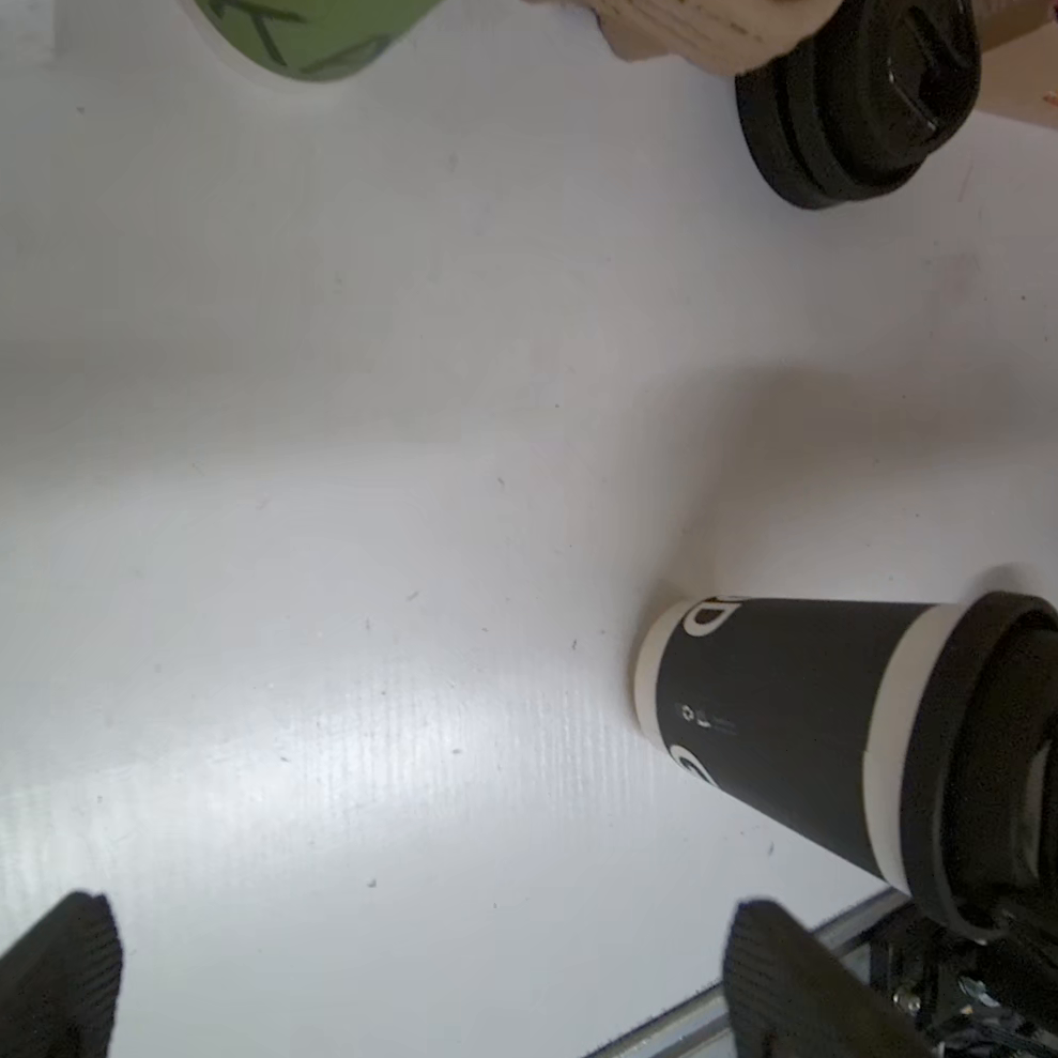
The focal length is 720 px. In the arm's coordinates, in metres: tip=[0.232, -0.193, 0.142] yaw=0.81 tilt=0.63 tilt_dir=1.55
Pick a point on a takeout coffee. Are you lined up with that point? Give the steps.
Takeout coffee: at (788, 721)
Going straight down, the gripper lands at: (203, 698)
Offset right in the picture ≈ 0.156 m
Offset up in the picture ≈ -0.009 m
Picture right, in the arm's axes = (cos(yaw), sin(yaw)) = (cos(0.81), sin(0.81)) = (0.689, 0.724)
Picture up, in the arm's axes = (-sin(yaw), cos(yaw)) = (-0.724, 0.689)
Move = offset right * picture right + offset up * picture up = 0.156 * (0.689, 0.724) + (-0.009) * (-0.724, 0.689) = (0.114, 0.107) m
Target = tip + move = (0.232, -0.193) + (0.114, 0.107) = (0.346, -0.086) m
Length of the move = sqrt(0.114^2 + 0.107^2) = 0.156 m
Lined up (within 0.02 m)? 0.156 >= 0.02, so no
